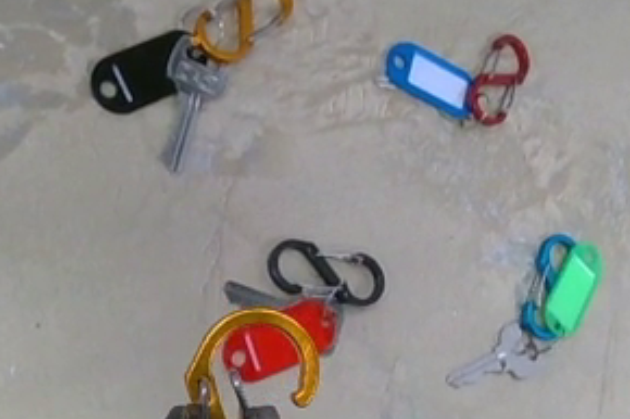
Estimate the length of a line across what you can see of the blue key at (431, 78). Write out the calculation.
Physical size: about 4.2 cm
Endpoints: (387, 53), (466, 99)
Size in the image = sqrt((466 - 387)^2 + (99 - 53)^2) = 91 px
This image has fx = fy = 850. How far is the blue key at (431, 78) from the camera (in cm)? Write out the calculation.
Distance from the camera = focal length * physical size / size in the image = 850 * 4.2 / 91 = 39.2 cm
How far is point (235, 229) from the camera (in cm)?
33.0
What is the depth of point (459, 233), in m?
0.376
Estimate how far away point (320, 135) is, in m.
0.350
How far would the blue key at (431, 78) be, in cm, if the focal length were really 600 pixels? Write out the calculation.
Distance from the camera = focal length * physical size / size in the image = 600 * 4.2 / 91 = 27.7 cm
